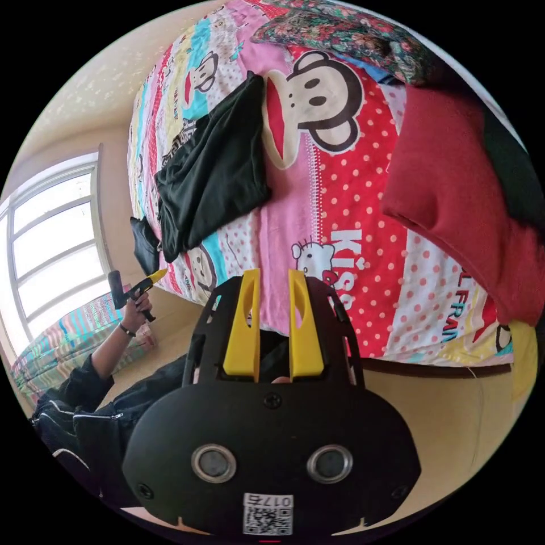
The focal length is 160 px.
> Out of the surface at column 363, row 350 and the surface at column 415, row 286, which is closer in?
The surface at column 415, row 286
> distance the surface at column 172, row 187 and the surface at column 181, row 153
~3.4 inches
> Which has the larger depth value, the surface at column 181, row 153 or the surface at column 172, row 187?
The surface at column 172, row 187
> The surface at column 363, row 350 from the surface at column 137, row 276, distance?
~63.2 inches
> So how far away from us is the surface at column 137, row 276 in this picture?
~43.0 inches
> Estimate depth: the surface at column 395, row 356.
~6.8 inches
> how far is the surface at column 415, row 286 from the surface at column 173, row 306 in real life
~68.6 inches
